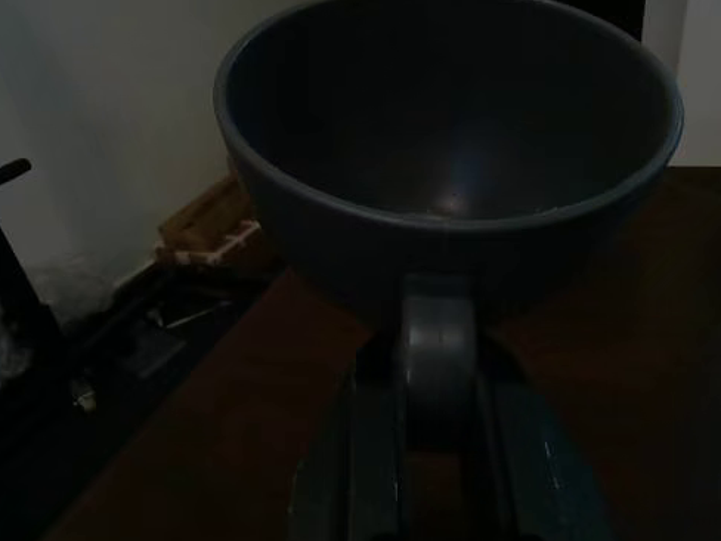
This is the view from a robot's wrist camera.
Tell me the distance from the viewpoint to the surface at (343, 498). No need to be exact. approximately 3 in
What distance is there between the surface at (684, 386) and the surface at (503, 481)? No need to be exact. approximately 9 in
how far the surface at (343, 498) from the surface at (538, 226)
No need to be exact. approximately 2 in
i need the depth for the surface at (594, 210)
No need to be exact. approximately 3 in
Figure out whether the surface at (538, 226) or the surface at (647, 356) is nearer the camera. the surface at (538, 226)
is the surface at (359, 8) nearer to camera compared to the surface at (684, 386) yes
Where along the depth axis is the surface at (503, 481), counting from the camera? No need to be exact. approximately 3 in
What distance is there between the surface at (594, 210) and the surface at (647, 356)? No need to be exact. approximately 9 in
